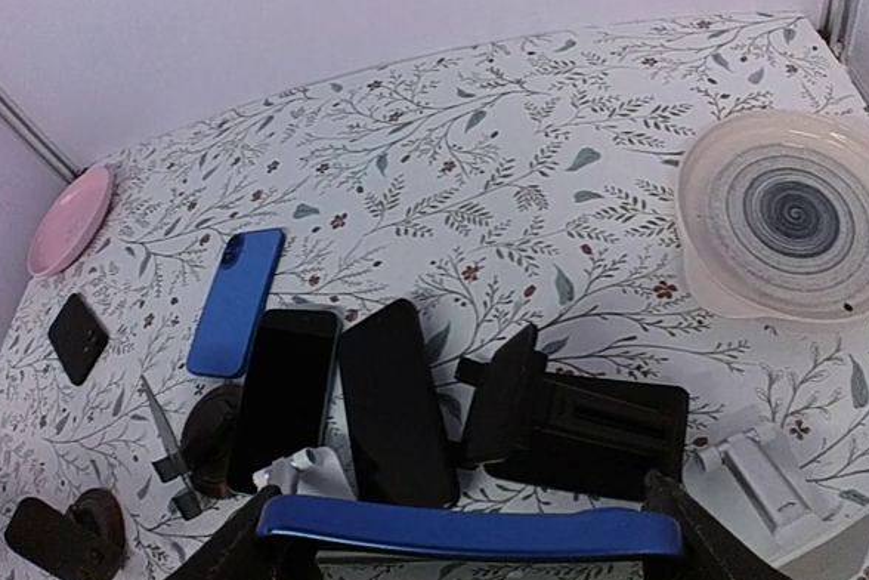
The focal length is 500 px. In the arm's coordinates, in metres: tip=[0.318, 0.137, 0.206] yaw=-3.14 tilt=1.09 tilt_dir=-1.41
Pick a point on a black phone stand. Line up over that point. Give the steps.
Black phone stand: at (568, 432)
Going straight down, the gripper lands at: (469, 514)
Offset right in the image ~ 0.008 m
Offset up in the image ~ 0.053 m
Image right, in the arm's axes = (cos(yaw), sin(yaw)) = (cos(-3.14), sin(-3.14)) = (-1.000, -0.002)
Image up, in the arm's axes = (-sin(yaw), cos(yaw)) = (0.002, -1.000)
Move = offset right * image right + offset up * image up = 0.008 * (-1.000, -0.002) + 0.053 * (0.002, -1.000) = (-0.008, -0.053) m
Goal = tip + move = (0.318, 0.137) + (-0.008, -0.053) = (0.310, 0.084) m
Length of the move = sqrt((-0.008)**2 + (-0.053)**2) = 0.054 m
Lined up to begin with (within 0.02 m)? 0.054 >= 0.02, so no
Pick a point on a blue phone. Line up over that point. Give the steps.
Blue phone: at (219, 354)
Going straight down, the gripper lands at: (469, 514)
Offset right in the image ~ -0.273 m
Offset up in the image ~ 0.151 m
Image right, in the arm's axes = (cos(yaw), sin(yaw)) = (cos(-3.14), sin(-3.14)) = (-1.000, -0.002)
Image up, in the arm's axes = (-sin(yaw), cos(yaw)) = (0.002, -1.000)
Move = offset right * image right + offset up * image up = -0.273 * (-1.000, -0.002) + 0.151 * (0.002, -1.000) = (0.273, -0.150) m
Goal = tip + move = (0.318, 0.137) + (0.273, -0.150) = (0.591, -0.013) m
Length of the move = sqrt(0.273**2 + (-0.150)**2) = 0.311 m
Lined up to begin with (within 0.02 m)? 0.311 >= 0.02, so no
